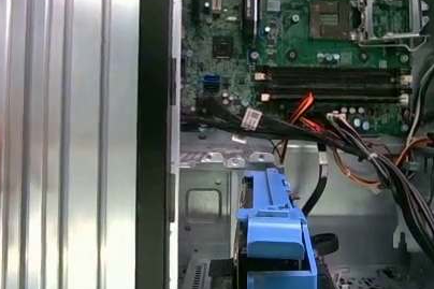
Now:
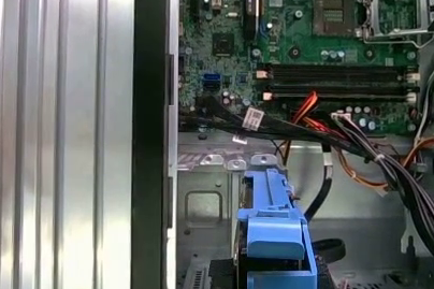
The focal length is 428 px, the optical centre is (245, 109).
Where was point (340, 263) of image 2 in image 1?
[334, 258]
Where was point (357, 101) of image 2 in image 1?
[351, 102]
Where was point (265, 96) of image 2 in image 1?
[263, 97]
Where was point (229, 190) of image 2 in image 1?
[228, 188]
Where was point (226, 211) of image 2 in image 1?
[225, 207]
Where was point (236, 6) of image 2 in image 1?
[236, 11]
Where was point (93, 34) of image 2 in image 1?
[98, 37]
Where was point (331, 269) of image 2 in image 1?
[330, 267]
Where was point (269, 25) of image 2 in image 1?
[267, 28]
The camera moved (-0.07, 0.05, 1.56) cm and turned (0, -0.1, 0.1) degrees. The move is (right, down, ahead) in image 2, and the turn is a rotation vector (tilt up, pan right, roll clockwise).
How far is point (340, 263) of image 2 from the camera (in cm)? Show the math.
Match in image 1: (334, 258)
Lens distortion: small
Corrected for the turn = (334, 258) rotated by (0, 0.1, -0.1) degrees = (335, 258)
Shift in x = 335 - 340 = -5 px, too small to triangulate
Estimated depth: about 43.7 cm
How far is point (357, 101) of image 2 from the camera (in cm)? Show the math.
Match in image 1: (351, 102)
Lens distortion: small
Corrected for the turn = (351, 102) rotated by (0, 0.1, -0.1) degrees = (352, 102)
Shift in x = 352 - 357 = -5 px, too small to triangulate
Estimated depth: about 42.0 cm
